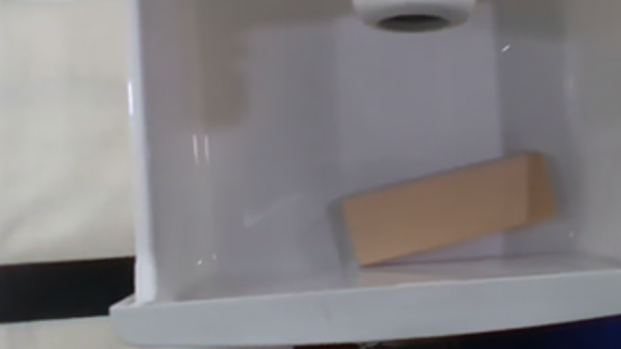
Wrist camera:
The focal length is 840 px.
The spot at pixel [96, 142] or the spot at pixel [153, 181], which one's closer? the spot at pixel [153, 181]
From the camera, how far is the spot at pixel [234, 66] in centimetres? 32.8 centimetres
depth from camera for the tan wooden block @ [450, 209]
Give it in centimetres. 31.3 centimetres
How far is the tan wooden block @ [450, 209] away from the spot at pixel [394, 221] in centimetres? 2.2 centimetres
20 centimetres: is the spot at pixel [394, 221] farther than that from the camera? yes
